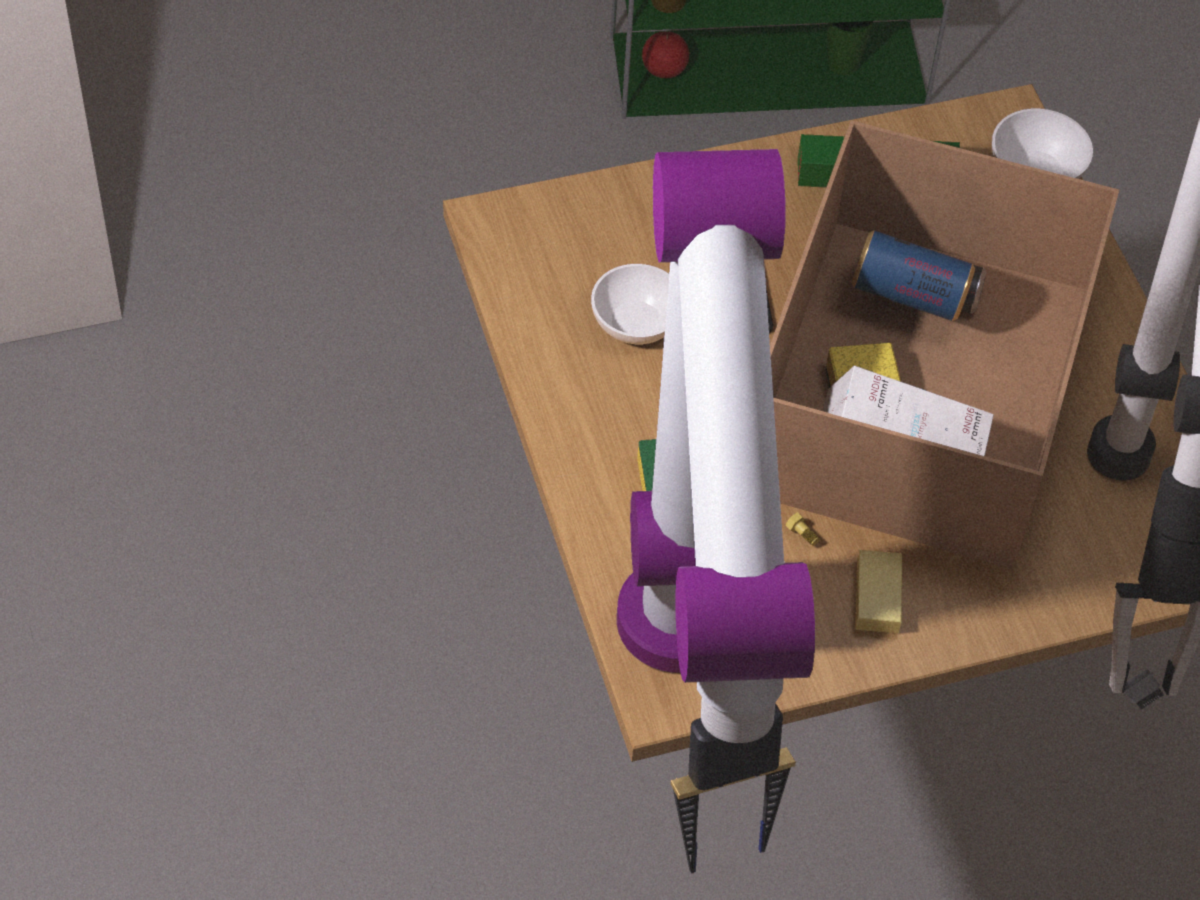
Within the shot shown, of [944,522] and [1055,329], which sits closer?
[944,522]

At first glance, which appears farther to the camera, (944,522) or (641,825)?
(641,825)

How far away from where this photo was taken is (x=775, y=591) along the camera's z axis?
6.685 feet

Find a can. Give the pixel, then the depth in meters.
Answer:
(913, 275), 2.793 meters

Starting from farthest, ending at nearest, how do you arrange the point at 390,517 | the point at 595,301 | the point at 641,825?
the point at 390,517 > the point at 641,825 > the point at 595,301

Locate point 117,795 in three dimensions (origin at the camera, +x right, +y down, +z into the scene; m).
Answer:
(-0.666, 0.477, 3.562)

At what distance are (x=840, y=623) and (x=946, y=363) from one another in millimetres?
365

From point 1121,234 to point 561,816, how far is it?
4.640 feet

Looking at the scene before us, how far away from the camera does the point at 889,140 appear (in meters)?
2.829

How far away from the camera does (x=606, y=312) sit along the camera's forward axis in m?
2.865

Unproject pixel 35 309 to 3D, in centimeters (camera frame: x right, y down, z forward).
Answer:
(-86.7, -21.6, 396.6)

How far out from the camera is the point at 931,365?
284.7cm

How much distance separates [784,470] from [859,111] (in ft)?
5.909

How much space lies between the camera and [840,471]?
104.63 inches

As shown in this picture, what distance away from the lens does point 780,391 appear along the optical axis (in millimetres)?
2818

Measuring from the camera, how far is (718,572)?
2053 millimetres

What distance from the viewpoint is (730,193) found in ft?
6.959

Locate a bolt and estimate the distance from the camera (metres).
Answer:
(802, 529), 2.699 metres

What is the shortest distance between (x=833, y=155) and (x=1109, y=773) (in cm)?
113.3
